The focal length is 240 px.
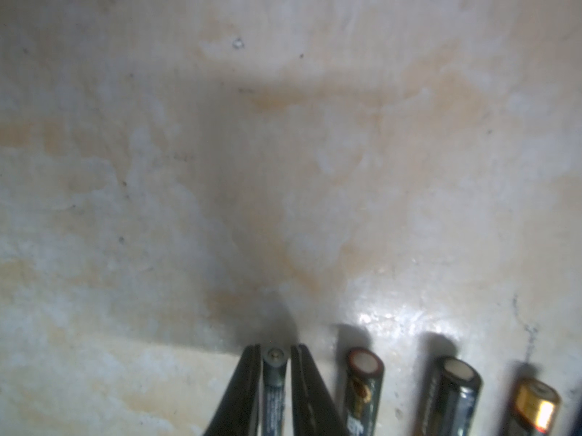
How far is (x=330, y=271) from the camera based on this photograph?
0.296ft

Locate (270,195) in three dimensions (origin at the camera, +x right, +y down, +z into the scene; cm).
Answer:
(-0.7, -0.7, 8.5)

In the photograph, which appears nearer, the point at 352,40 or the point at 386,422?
the point at 352,40

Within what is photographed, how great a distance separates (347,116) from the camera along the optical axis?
0.078m

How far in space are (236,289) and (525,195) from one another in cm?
10.3

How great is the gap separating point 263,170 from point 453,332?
0.091 m

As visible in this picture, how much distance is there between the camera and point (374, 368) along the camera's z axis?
0.285ft

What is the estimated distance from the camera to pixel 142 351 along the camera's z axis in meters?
0.102

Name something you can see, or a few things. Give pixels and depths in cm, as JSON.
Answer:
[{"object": "thin battery", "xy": [274, 381], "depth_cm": 9.1}]

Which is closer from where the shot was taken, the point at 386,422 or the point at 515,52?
the point at 515,52

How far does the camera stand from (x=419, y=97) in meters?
0.076

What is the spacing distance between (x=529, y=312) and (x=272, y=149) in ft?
0.350

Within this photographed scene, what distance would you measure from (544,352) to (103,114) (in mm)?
178

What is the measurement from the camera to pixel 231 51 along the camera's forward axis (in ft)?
0.248

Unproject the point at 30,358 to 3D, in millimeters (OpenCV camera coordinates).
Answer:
(-117, 59, 105)

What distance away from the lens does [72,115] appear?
8.1 centimetres

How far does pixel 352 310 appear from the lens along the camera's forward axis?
9.3 centimetres
